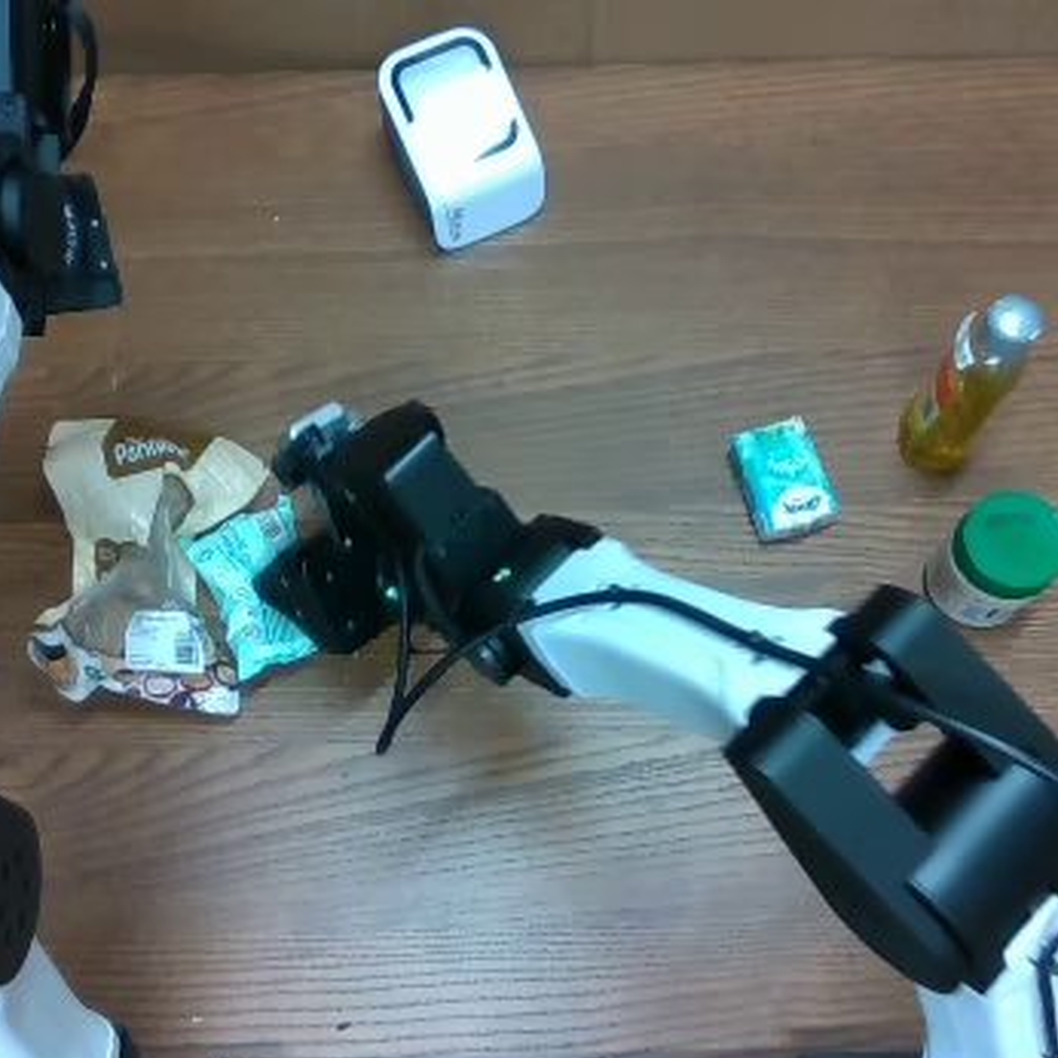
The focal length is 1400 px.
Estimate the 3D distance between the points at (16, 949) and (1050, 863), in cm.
37.0
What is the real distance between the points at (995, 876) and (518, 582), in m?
0.265
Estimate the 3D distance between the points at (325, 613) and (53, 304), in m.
0.230
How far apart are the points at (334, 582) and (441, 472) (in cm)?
13.8
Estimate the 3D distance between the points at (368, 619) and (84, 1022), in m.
0.275
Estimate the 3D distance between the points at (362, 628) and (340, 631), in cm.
1.5
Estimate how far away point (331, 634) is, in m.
0.809
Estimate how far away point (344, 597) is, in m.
0.812
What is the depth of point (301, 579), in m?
0.797
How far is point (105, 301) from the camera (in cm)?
71.9
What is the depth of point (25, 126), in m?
0.551
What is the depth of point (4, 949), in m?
0.485
